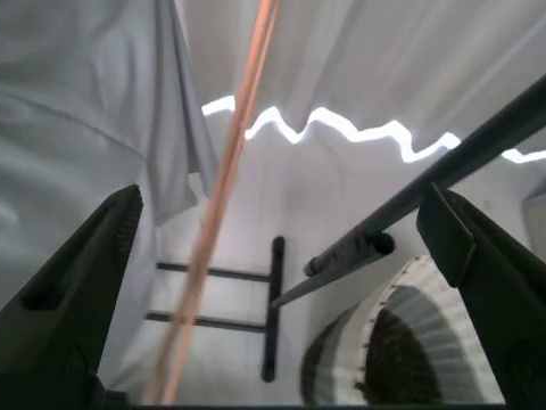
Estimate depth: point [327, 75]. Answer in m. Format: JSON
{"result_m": 1.093}

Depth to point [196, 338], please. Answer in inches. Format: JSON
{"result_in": 40.6}

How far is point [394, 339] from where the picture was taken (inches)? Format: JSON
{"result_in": 39.4}

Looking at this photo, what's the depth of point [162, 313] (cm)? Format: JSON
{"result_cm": 102.6}

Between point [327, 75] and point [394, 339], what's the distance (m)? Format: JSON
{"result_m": 0.768}

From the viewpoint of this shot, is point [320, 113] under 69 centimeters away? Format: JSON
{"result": false}

